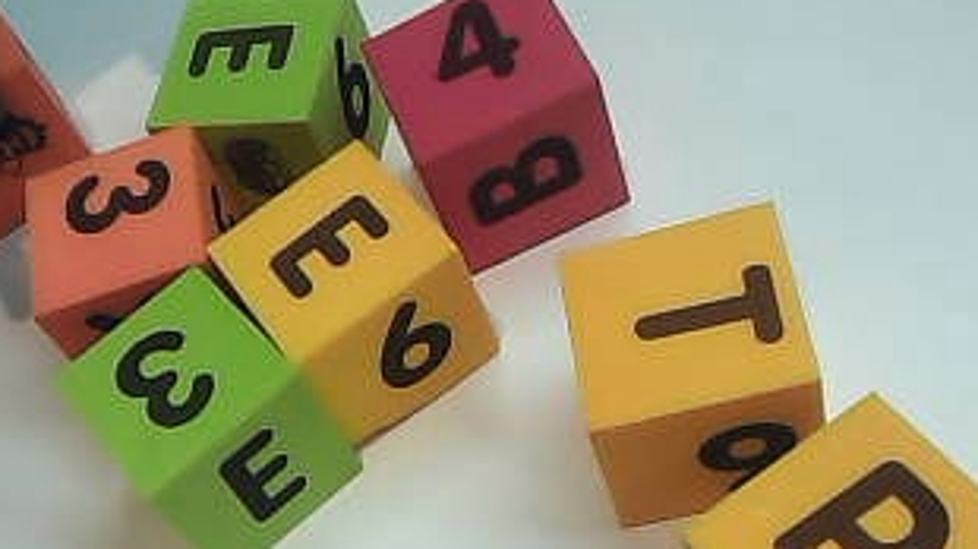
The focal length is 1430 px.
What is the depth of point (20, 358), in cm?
45.0
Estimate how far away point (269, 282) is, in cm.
36.5
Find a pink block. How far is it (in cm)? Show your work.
Position in the image: (487, 80)
Opposite edges: (449, 1), (558, 232)
Apparent size = sqrt((558 - 449)^2 + (232 - 1)^2) = 255 px
Actual size: about 6.9 cm
Distance from the camera = focal length * actual size / apparent size = 1430 * 6.9 / 255 = 38.7 cm
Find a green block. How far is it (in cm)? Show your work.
Position in the image: (216, 424)
Opposite edges: (129, 318), (296, 524)
Apparent size = sqrt((296 - 129)^2 + (524 - 318)^2) = 265 px
Actual size: about 7.0 cm
Distance from the camera = focal length * actual size / apparent size = 1430 * 7.0 / 265 = 37.8 cm
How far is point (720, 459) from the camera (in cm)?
33.1
